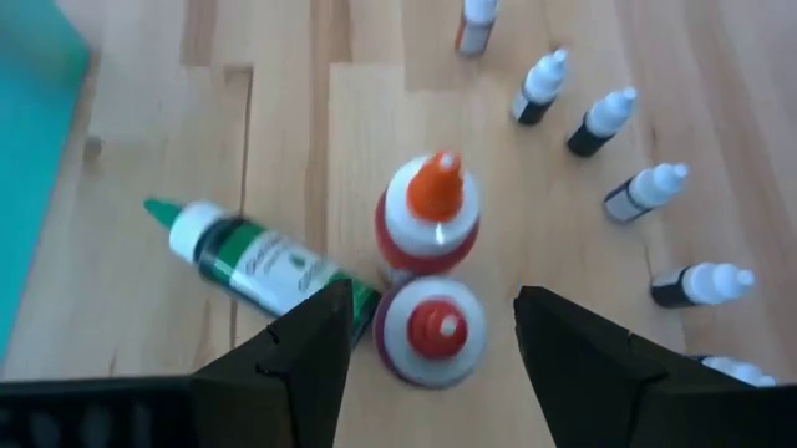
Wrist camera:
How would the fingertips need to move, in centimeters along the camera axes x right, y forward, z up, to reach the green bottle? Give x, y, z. (-7.7, 6.0, 0.8)
